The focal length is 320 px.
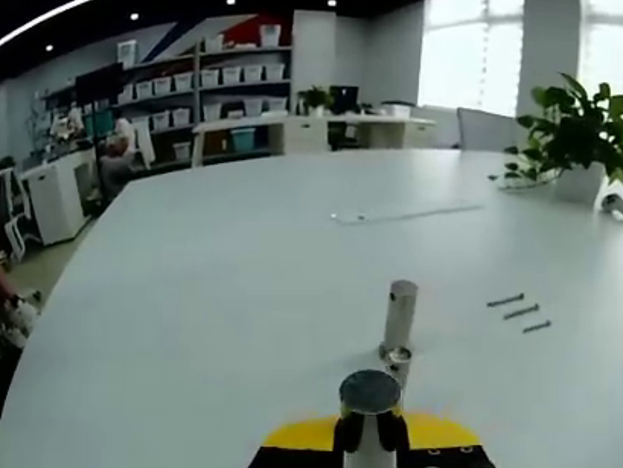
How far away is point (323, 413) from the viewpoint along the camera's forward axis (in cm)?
19.0

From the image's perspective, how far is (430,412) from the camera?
183mm

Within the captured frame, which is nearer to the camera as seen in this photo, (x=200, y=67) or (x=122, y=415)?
(x=122, y=415)

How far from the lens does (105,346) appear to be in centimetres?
25.2

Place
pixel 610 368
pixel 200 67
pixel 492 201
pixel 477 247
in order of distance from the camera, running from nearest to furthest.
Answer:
1. pixel 610 368
2. pixel 477 247
3. pixel 492 201
4. pixel 200 67

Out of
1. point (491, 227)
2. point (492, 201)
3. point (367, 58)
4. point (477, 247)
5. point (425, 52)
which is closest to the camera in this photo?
point (477, 247)

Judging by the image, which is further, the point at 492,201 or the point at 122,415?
the point at 492,201

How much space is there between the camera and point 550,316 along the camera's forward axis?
257 millimetres

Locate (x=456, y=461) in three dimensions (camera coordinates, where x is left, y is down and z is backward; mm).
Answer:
(-36, 59, -61)

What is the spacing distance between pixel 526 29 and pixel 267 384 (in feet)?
11.04

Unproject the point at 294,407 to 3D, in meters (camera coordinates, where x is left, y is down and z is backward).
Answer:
(0.015, 0.117, -0.197)

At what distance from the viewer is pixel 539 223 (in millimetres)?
495

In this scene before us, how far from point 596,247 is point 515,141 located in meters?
1.23

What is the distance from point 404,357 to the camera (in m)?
0.15

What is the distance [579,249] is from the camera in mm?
397

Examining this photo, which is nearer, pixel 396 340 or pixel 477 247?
pixel 396 340

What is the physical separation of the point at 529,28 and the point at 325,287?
3.23 metres

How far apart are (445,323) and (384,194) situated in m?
0.39

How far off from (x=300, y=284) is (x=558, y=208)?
65.2 centimetres

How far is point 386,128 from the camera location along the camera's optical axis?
337.9cm

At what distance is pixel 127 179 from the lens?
12.300 ft

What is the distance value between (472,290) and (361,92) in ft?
19.05

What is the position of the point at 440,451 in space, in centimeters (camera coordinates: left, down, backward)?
(-3.3, 5.8, -6.7)
